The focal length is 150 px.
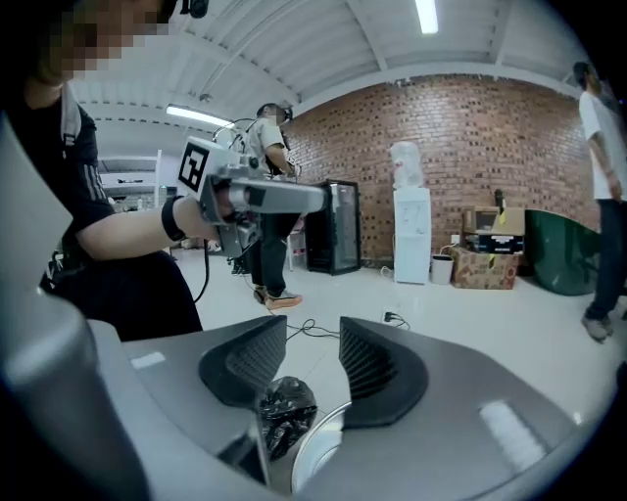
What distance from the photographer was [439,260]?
41.87 inches

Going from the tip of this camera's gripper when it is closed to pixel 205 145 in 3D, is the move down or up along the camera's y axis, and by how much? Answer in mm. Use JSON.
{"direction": "up", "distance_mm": 164}

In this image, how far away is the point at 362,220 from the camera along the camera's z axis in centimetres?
175.9

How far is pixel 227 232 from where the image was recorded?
17.7cm

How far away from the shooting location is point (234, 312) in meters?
0.931

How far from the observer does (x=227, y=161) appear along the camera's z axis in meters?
0.147

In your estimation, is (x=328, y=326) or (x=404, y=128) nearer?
(x=328, y=326)

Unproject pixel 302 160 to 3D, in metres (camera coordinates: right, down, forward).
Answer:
(-0.172, -1.314, 2.093)

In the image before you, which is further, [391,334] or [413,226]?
[413,226]

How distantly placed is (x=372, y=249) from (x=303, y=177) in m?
1.451

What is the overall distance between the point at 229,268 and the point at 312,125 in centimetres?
254.5

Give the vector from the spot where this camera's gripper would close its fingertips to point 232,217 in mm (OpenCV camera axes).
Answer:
(-93, -88, 62)

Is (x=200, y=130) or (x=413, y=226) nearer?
(x=413, y=226)

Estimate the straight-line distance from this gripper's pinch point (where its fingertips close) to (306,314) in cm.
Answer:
89.4

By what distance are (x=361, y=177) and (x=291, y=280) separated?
147.0 centimetres

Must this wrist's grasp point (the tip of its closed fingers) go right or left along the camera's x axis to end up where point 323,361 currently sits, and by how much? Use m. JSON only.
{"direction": "right", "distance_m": 0.051}

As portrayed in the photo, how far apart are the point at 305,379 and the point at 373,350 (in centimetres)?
59.6

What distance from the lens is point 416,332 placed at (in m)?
0.616

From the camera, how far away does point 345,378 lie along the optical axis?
0.443 metres

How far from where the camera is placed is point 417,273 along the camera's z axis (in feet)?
3.705

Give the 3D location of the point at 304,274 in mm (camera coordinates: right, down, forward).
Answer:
(-109, 335, 1722)

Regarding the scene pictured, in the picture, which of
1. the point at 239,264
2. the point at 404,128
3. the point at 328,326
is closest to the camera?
the point at 328,326

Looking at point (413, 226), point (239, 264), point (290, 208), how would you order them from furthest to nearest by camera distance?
point (239, 264), point (413, 226), point (290, 208)

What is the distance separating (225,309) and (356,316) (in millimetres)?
922

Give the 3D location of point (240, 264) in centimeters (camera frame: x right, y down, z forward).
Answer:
(-100.3, 25.6, 190.9)

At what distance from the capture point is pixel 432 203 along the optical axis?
4.223 feet

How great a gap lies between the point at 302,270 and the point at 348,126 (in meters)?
2.006
